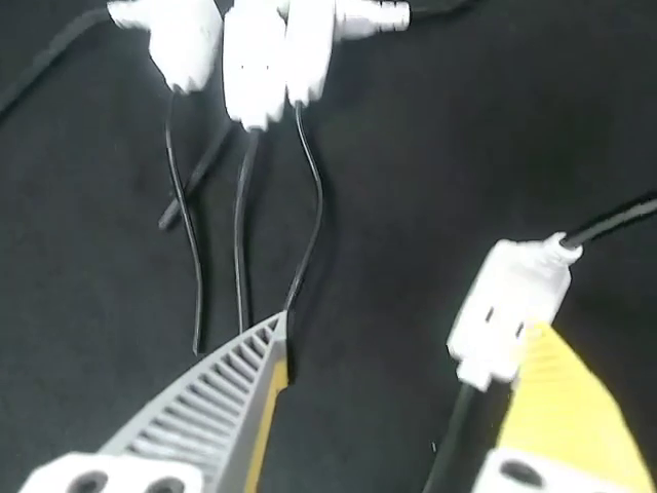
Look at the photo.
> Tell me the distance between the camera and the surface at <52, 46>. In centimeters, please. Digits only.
24.1
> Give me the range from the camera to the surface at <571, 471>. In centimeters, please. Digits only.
6.9
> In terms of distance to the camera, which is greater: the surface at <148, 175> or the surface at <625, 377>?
surface at <148, 175>
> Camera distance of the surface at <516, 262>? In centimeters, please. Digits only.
15.7
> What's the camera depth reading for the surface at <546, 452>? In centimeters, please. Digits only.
7.9
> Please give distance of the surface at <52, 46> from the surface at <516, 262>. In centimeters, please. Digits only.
24.4
